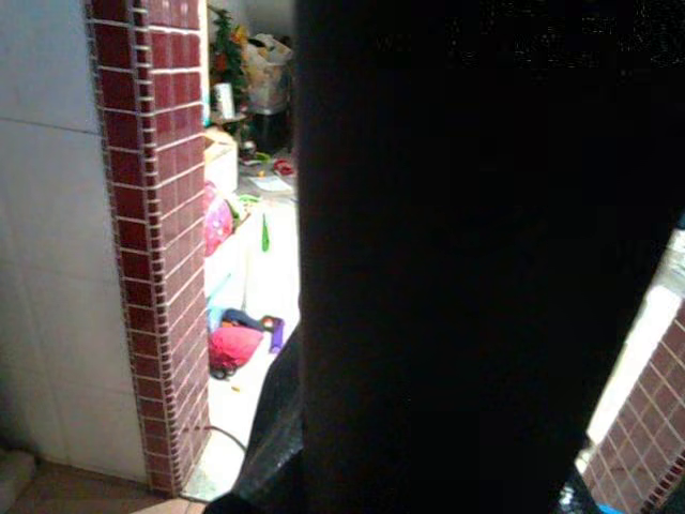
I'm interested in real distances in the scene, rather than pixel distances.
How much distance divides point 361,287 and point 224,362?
122.3 centimetres

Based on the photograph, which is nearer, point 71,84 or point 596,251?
point 596,251

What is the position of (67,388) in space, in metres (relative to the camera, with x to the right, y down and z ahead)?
(-0.502, 0.260, 0.809)

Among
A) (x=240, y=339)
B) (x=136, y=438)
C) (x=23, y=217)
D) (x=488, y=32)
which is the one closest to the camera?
(x=488, y=32)

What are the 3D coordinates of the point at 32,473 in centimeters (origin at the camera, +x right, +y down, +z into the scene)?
(-62.3, 46.0, 89.3)

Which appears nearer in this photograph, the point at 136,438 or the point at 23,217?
the point at 23,217

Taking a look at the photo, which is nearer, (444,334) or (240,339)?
(444,334)

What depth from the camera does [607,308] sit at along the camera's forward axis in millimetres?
63

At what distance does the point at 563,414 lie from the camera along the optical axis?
0.066 m

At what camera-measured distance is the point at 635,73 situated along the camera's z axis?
0.185 ft

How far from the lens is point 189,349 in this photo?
2.676ft

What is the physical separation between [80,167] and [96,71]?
5.44 inches

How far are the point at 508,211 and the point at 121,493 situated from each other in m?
1.078

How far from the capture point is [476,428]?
6.7cm

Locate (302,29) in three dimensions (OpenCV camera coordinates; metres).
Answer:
(-0.005, -0.030, 0.060)

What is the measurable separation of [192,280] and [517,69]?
769 millimetres

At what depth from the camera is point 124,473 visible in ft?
2.969

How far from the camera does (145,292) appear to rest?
65.8 centimetres

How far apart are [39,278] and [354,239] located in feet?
2.622

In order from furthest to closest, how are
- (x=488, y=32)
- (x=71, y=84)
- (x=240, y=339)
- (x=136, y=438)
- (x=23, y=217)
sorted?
1. (x=240, y=339)
2. (x=136, y=438)
3. (x=23, y=217)
4. (x=71, y=84)
5. (x=488, y=32)

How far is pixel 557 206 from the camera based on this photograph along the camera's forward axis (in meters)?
0.060

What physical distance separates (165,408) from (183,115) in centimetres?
50.7

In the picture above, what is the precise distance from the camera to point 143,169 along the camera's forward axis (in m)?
0.570
